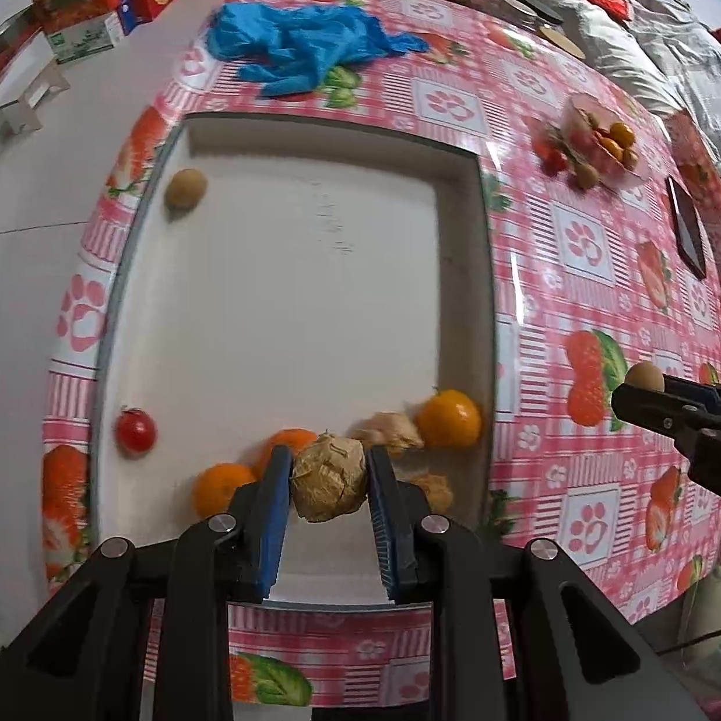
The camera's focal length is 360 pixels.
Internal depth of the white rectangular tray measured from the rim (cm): 2.8 centimeters
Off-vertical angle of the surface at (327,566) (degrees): 90 deg
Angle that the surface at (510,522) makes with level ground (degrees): 0 deg
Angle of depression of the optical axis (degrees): 75 deg
